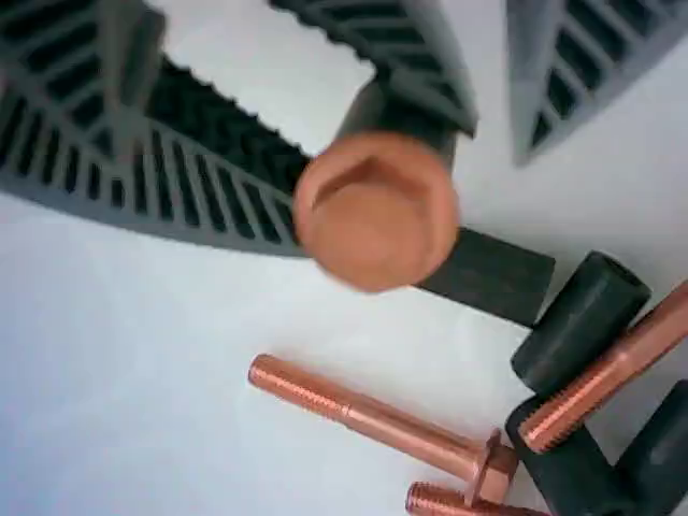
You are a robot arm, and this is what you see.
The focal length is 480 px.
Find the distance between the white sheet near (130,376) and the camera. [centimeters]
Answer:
23
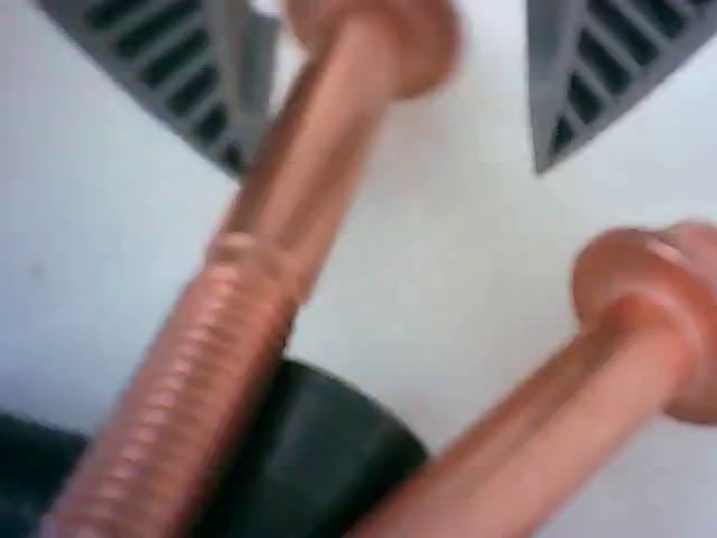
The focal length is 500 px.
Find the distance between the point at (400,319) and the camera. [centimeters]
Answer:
14
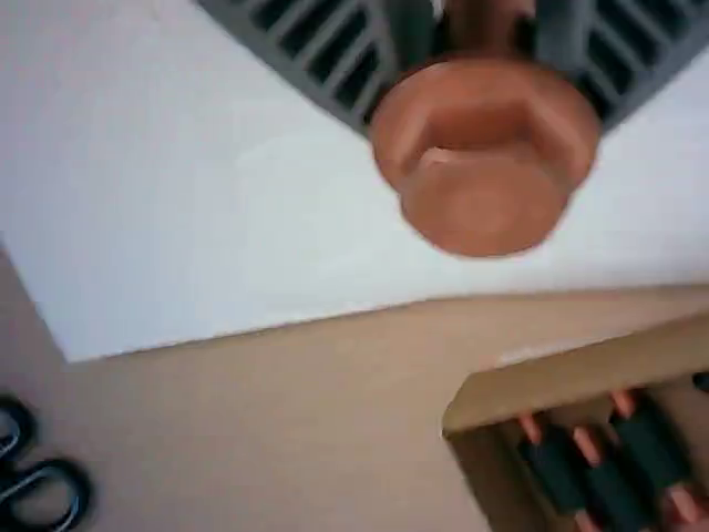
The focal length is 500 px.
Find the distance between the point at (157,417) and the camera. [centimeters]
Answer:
31
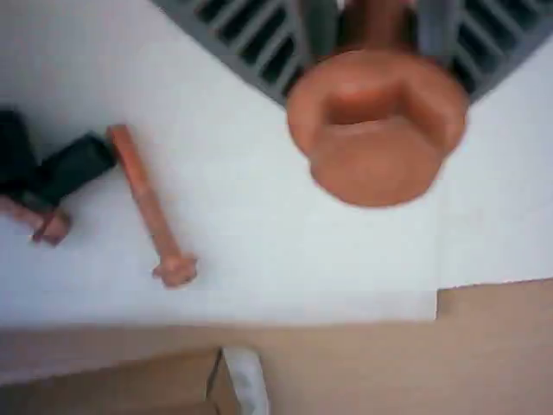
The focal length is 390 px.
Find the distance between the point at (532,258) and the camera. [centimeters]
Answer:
28
